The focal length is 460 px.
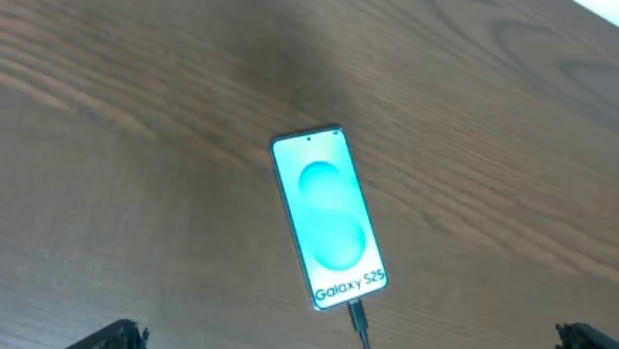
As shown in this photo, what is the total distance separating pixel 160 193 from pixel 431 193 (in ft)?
0.792

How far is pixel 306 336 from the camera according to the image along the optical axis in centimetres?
36.7

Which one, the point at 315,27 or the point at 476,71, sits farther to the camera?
the point at 476,71

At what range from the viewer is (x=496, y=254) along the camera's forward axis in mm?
442

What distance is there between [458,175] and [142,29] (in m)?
0.312

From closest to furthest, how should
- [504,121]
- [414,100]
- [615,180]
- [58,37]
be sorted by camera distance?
[58,37] < [414,100] < [504,121] < [615,180]

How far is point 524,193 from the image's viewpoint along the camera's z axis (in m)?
0.471

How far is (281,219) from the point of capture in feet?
1.258

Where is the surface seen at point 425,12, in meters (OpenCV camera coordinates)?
(0.125, -0.173, 0.485)

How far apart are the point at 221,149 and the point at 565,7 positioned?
477 millimetres

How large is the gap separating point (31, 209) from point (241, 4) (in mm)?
234

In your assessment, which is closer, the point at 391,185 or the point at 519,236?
the point at 391,185

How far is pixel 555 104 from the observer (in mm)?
517

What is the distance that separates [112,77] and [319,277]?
0.735 ft

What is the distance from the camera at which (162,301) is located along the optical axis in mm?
342

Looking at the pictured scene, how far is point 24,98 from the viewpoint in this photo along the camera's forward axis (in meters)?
0.346

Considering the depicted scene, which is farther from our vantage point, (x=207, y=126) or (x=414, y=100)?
(x=414, y=100)

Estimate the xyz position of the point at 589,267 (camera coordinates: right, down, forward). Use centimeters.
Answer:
(30.9, 10.2, 47.6)

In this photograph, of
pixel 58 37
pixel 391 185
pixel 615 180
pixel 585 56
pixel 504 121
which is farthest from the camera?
pixel 585 56

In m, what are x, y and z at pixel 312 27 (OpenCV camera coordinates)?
(0.004, -0.137, 0.436)

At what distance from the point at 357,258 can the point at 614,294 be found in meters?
0.318

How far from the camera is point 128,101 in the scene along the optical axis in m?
0.368

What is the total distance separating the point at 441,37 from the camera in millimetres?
483
